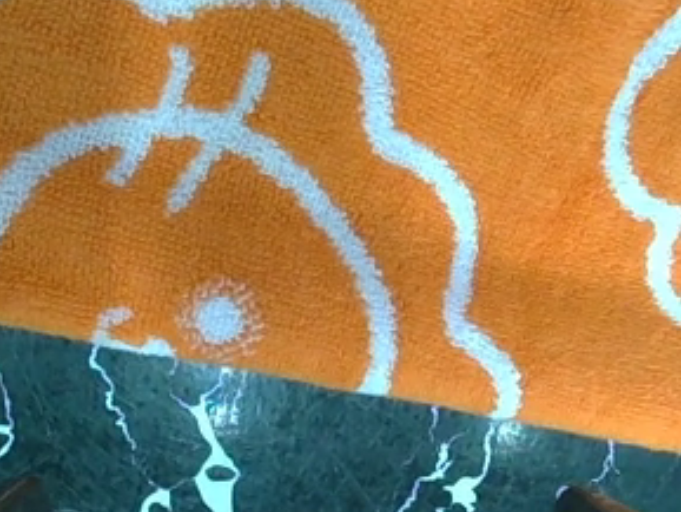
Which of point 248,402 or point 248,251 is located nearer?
point 248,251

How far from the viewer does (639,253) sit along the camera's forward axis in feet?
0.72

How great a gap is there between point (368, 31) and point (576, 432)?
10.7cm

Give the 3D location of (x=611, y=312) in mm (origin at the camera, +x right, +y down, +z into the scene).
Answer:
(64, 14, 218)

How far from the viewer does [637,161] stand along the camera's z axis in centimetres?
21.0

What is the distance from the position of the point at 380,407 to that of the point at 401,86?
0.08 m

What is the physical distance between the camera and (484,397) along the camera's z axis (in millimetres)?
207

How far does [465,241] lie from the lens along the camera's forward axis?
0.674ft

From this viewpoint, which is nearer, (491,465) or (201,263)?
(201,263)

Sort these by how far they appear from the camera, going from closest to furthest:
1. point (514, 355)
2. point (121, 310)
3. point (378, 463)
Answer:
1. point (121, 310)
2. point (514, 355)
3. point (378, 463)

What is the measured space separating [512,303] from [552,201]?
0.94 inches

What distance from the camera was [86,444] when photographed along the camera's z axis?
8.20 inches

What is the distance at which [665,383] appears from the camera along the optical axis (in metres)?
0.22

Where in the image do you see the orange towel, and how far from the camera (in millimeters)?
(333, 71), 185 millimeters

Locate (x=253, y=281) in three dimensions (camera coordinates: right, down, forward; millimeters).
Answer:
(-18, 6, 188)

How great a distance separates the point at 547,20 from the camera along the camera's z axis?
19.3 centimetres

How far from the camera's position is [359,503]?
233 mm

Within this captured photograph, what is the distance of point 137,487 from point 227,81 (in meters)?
0.10
